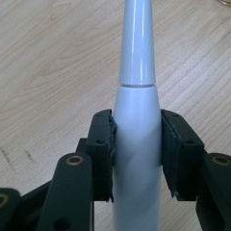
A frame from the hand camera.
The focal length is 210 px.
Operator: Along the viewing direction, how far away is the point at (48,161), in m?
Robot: Approximately 0.212 m
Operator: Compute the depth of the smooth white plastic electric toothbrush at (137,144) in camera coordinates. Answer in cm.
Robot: Approximately 9.0 cm
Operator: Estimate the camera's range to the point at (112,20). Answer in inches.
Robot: Approximately 9.6 in
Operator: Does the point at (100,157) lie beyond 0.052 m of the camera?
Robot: Yes
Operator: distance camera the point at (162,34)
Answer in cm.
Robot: Approximately 23.3 cm
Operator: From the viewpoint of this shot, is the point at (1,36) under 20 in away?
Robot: Yes
